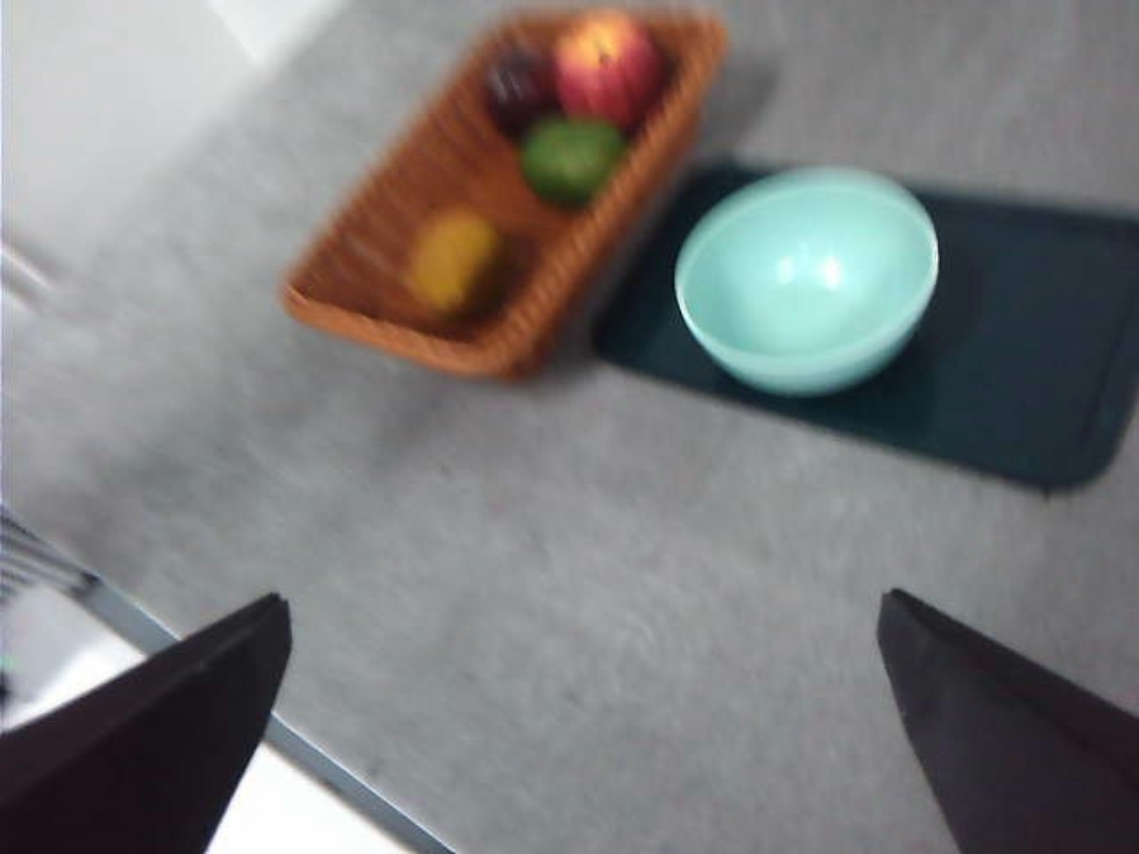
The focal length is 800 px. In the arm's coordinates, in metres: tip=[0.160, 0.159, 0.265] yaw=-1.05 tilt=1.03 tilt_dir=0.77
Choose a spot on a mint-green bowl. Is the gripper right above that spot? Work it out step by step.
Mint-green bowl: at (808, 274)
Going straight down, the gripper lands at: (824, 843)
Gap right in the picture: about 0.040 m
Gap up in the picture: about 0.265 m
Picture right, in the arm's axes = (cos(yaw), sin(yaw)) = (cos(-1.05), sin(-1.05)) = (0.498, -0.867)
Picture up, in the arm's axes = (-sin(yaw), cos(yaw)) = (0.867, 0.498)
Move = gap right * picture right + gap up * picture up = 0.040 * (0.498, -0.867) + 0.265 * (0.867, 0.498) = (0.250, 0.097) m
New position = tip + move = (0.160, 0.159) + (0.250, 0.097) = (0.410, 0.256) m
Length of the move = sqrt(0.250^2 + 0.097^2) = 0.268 m
Lined up (within 0.02 m)? 0.268 >= 0.02, so no
